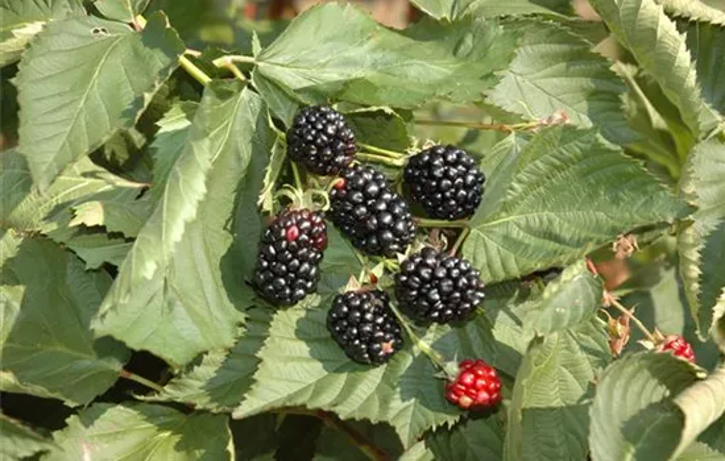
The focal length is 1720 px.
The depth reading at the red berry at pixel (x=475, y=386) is 473 mm.
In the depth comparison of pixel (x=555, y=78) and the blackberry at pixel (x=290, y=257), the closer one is the blackberry at pixel (x=290, y=257).
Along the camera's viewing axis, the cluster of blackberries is 478 mm out.
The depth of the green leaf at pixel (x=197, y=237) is 477 mm.
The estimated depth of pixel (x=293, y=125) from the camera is 484 mm.
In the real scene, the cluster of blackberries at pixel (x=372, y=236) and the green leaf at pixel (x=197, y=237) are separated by 49 mm, point to point.
